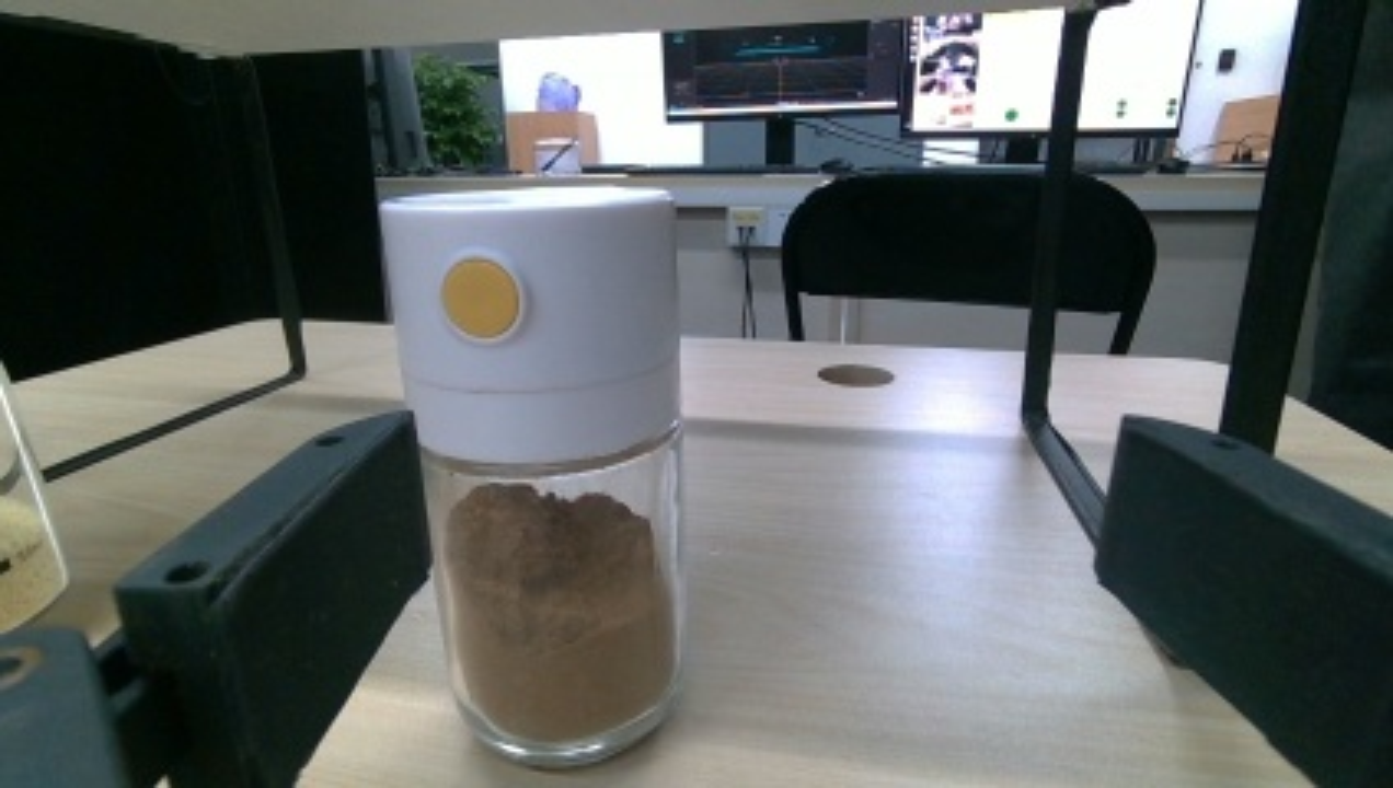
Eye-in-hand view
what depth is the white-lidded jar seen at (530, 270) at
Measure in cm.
12
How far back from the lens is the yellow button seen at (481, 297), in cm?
13
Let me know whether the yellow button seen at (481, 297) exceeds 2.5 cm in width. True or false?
False.
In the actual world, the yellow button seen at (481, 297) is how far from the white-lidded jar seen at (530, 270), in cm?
1
